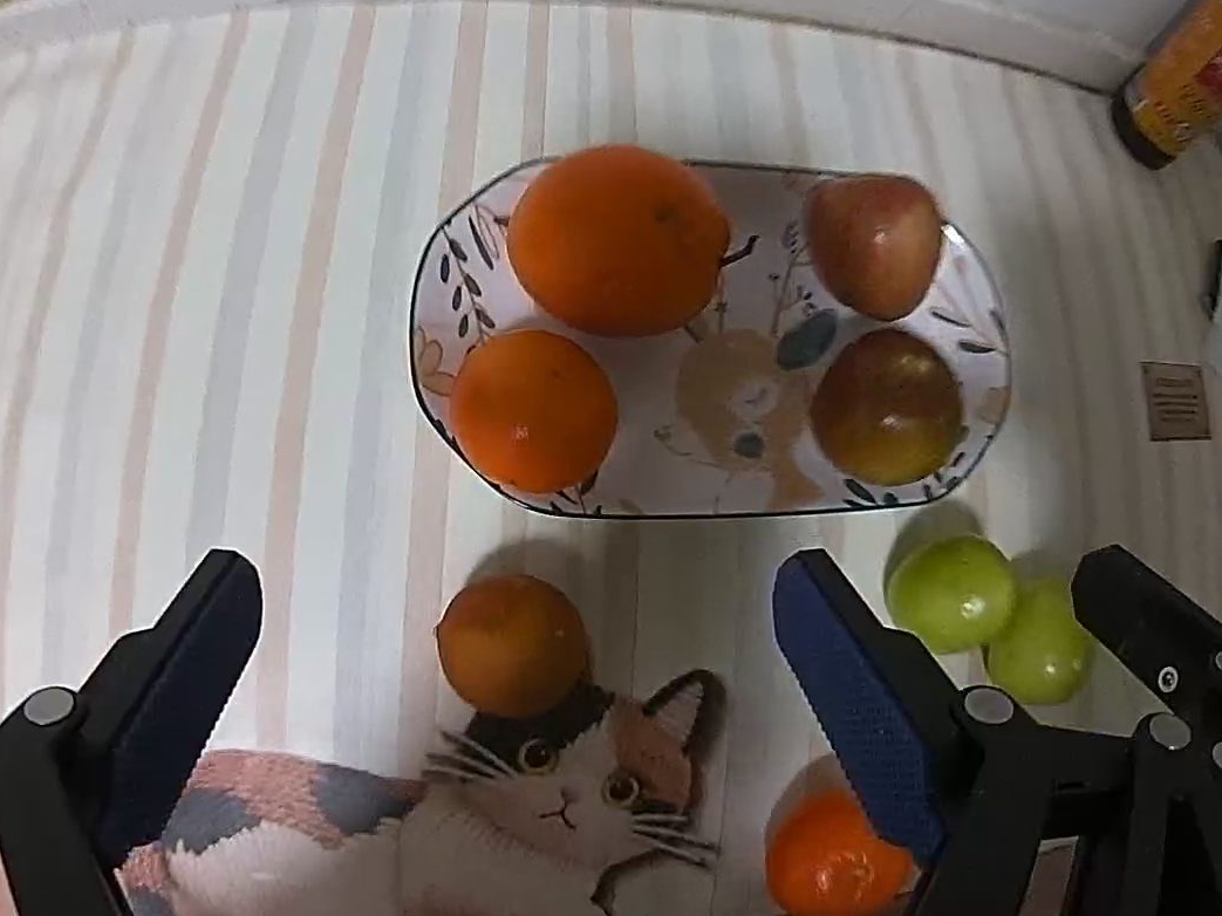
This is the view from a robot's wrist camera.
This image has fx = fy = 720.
Q1. Estimate the width of the orange at (615,234): is it above 40 millimeters?
A1. yes

Q2. Hey, how would you shift the orange at (615,234) so it ends up where the patterned plate at (714,398) is? Use the camera's left/right, up/down and forward/back. In mm, please.
A2. right 50, down 60, forward 55

